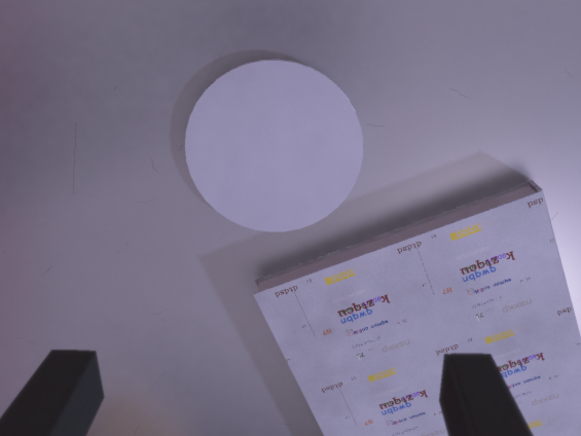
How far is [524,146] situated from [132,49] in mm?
199

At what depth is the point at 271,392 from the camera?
36.3 cm

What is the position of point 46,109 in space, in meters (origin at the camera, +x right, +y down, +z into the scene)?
(-0.119, -0.053, 0.295)

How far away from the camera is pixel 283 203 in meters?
0.310

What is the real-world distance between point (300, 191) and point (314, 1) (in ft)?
0.302

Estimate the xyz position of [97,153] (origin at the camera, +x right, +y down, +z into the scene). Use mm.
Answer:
(-98, -32, 304)

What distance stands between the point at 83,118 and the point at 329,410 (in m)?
0.210

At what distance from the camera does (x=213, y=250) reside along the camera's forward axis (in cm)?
32.5

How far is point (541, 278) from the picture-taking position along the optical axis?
1.028ft

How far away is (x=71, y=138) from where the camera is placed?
30.1cm

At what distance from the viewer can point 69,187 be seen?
0.311 m

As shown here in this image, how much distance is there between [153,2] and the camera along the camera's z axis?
0.902 ft

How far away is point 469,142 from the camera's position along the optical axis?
0.300m
